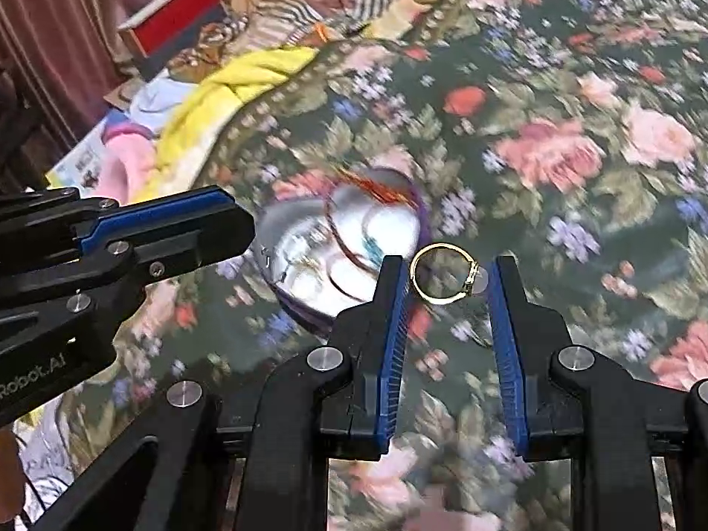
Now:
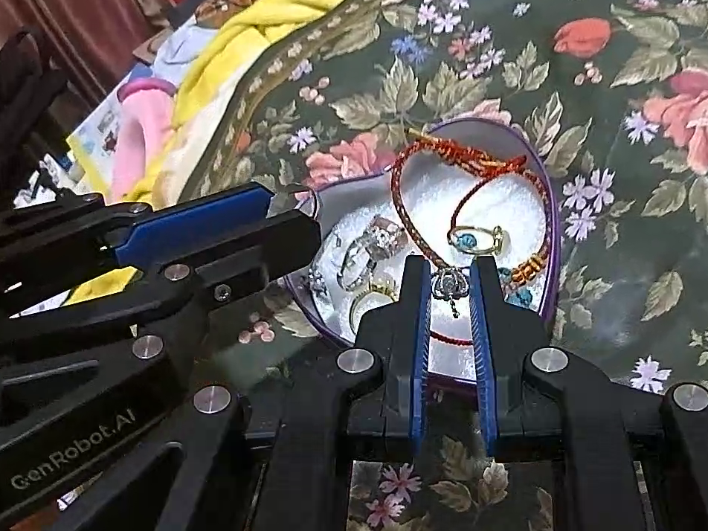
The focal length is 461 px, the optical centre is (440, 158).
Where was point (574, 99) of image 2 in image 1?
[453, 144]
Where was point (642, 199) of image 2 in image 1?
[491, 206]
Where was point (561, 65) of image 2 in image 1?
[448, 121]
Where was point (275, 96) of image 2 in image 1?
[250, 142]
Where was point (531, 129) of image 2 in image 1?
[424, 164]
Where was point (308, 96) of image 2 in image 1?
[274, 143]
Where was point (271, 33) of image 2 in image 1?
[241, 92]
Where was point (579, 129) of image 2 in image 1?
[456, 163]
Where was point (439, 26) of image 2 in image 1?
[369, 93]
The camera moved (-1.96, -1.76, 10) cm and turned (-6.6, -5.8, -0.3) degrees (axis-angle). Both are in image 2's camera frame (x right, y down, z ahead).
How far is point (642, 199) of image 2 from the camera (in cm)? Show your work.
Match in image 1: (491, 206)
Lens distortion: too large to triangulate
Depth ≈ 16.1 cm
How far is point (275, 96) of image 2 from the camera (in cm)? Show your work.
Match in image 1: (250, 142)
Lens distortion: too large to triangulate
Depth ≈ 25.5 cm
